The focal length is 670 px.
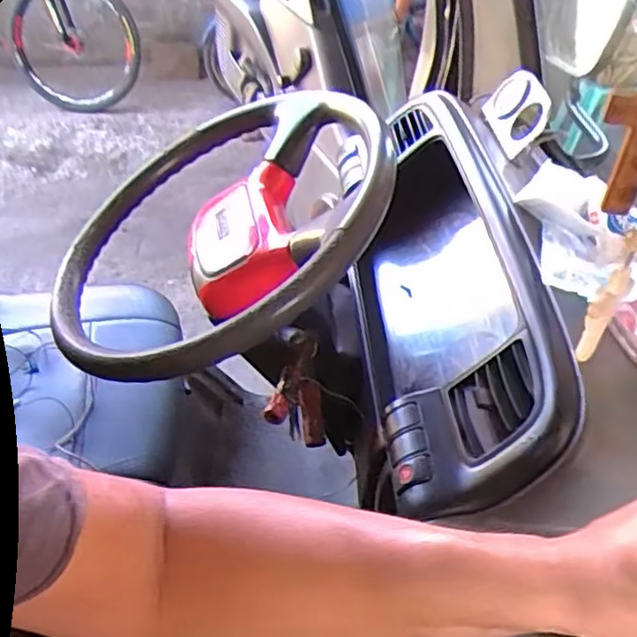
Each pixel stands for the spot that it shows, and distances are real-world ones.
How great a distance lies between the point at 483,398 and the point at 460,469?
7.0 cm

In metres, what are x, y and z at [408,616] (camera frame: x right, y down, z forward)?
(0.051, 0.169, 0.380)

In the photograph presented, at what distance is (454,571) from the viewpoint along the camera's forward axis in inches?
14.65

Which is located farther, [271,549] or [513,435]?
[513,435]

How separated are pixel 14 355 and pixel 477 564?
0.73 m

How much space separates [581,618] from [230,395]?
3.426ft

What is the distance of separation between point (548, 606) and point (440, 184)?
619 mm

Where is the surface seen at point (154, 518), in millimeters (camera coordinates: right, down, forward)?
(-96, 117, 392)

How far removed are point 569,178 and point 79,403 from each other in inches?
25.54

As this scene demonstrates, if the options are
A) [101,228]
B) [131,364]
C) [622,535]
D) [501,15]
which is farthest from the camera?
[501,15]

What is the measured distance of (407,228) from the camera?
0.89 meters

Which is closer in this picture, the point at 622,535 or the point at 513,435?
the point at 622,535

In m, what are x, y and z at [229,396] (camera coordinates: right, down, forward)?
(-0.178, 0.156, 1.341)

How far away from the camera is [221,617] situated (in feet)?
1.28

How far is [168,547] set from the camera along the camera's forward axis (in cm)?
39.0

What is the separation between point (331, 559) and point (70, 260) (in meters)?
0.52

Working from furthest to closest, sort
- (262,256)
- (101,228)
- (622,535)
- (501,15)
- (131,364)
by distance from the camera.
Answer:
(501,15), (101,228), (262,256), (131,364), (622,535)

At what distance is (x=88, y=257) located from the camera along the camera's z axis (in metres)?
0.78

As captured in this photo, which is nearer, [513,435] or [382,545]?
[382,545]

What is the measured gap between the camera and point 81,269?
2.496ft

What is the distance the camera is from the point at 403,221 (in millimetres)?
892

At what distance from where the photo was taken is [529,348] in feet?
1.90

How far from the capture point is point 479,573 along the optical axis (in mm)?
367
